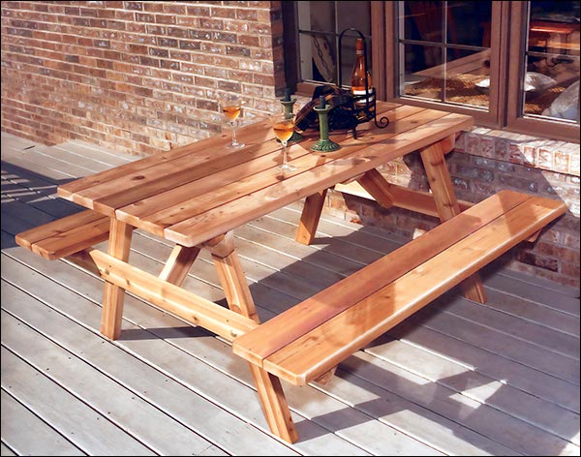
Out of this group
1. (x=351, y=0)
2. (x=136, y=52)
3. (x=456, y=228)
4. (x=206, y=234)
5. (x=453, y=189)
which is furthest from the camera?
(x=351, y=0)

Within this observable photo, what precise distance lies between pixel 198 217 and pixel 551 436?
4.54 ft

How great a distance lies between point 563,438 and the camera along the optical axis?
106 inches

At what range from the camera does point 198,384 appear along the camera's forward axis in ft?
10.3

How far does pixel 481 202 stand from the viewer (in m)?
3.50

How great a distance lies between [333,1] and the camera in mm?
4953

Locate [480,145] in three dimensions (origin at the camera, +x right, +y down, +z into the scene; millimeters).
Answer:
(877, -381, 3773)

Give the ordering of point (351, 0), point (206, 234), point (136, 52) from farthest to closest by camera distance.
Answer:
point (351, 0) > point (136, 52) > point (206, 234)

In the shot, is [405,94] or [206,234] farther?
[405,94]

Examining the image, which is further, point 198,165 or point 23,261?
point 23,261

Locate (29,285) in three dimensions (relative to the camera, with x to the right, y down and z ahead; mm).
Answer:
(-1301, 282, 4082)

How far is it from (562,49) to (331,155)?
3.77ft

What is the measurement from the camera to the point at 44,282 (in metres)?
4.10

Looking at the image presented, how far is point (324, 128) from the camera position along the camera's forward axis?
3.27 metres

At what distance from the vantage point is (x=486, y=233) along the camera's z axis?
3.18 m

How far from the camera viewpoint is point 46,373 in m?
3.29

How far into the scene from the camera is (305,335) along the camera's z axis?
2.54m

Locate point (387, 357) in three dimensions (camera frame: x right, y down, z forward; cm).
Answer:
(38, 51, 324)

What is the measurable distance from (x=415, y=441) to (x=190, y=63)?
120 inches

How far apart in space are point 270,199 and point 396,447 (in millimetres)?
936

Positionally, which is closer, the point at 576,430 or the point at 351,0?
the point at 576,430

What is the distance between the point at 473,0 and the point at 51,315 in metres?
2.41

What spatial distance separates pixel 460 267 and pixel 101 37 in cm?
363
